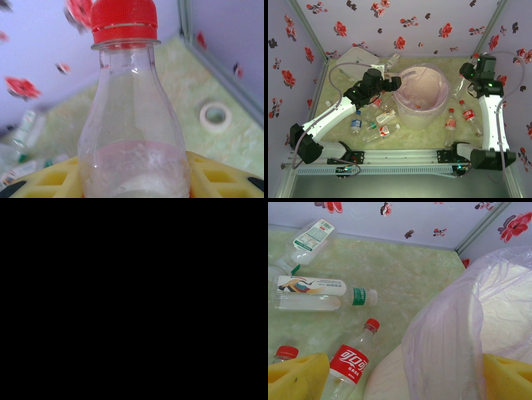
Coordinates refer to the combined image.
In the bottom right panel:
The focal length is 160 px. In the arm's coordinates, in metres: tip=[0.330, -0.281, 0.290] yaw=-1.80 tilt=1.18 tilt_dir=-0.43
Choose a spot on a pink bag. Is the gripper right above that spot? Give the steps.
Pink bag: at (453, 325)
Going straight down, the gripper lands at: (338, 392)
Offset right in the image: about 0.028 m
Offset up in the image: about 0.016 m
Image right, in the arm's axes = (cos(yaw), sin(yaw)) = (cos(-1.80), sin(-1.80)) = (-0.227, -0.974)
Image up, in the arm's axes = (-sin(yaw), cos(yaw)) = (0.974, -0.227)
Move = offset right * image right + offset up * image up = 0.028 * (-0.227, -0.974) + 0.016 * (0.974, -0.227) = (0.009, -0.031) m
Target = tip + move = (0.330, -0.281) + (0.009, -0.031) = (0.339, -0.312) m
Distance to move = sqrt(0.009^2 + (-0.031)^2) = 0.032 m
Lined up (within 0.02 m)? 0.032 >= 0.02, so no
